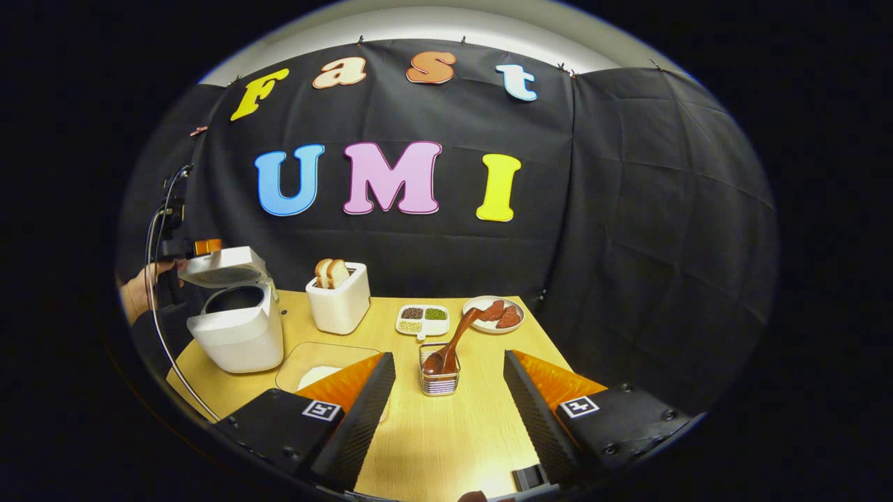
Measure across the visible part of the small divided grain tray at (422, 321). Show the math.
True size ~ 16.6 cm
Opposite edges: (395, 322), (450, 322)
Apparent size = 450 - 395 = 55 px
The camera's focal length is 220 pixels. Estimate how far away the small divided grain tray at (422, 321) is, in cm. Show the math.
Distance from the camera = focal length * true size / apparent size = 220 * 16.6 / 55 = 66.4 cm
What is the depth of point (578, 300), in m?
0.850
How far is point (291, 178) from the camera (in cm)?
66.9
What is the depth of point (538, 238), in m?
0.937
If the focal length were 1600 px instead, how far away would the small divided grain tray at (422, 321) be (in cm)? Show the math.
Distance from the camera = focal length * true size / apparent size = 1600 * 16.6 / 55 = 482.9 cm
